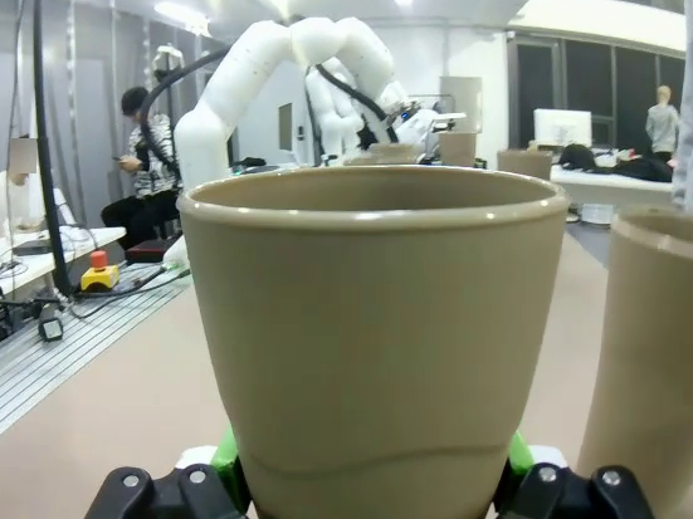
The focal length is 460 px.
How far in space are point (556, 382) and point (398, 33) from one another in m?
5.885

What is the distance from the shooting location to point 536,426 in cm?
28.6

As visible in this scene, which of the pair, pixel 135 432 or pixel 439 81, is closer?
pixel 135 432

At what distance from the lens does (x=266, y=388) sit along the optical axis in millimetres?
71

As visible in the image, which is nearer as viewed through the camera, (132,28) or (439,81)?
(132,28)

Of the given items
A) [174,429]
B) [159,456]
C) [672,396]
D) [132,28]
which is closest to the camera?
[672,396]

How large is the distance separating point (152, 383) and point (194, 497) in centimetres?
31.9

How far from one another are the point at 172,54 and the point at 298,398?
2795mm

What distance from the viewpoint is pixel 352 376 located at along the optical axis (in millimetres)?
65

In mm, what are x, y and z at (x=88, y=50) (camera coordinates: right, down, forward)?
(-2387, -1986, 3452)

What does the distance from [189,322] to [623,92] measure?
6.266 meters

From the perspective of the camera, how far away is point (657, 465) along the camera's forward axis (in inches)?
5.86

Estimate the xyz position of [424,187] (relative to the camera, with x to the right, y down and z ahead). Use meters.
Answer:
(0.021, -0.019, 0.119)

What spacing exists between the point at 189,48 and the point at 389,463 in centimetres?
606.3

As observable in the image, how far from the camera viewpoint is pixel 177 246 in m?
1.034

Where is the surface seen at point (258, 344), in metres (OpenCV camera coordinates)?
(-0.014, 0.013, 0.068)

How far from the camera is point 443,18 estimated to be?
5.130 m

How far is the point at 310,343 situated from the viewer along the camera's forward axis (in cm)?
6.4

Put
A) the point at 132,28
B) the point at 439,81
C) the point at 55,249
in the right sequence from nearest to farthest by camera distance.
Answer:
the point at 55,249 < the point at 132,28 < the point at 439,81

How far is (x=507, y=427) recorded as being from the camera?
0.265 feet

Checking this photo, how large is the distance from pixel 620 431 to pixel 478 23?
239.97 inches

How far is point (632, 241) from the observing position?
0.148 metres
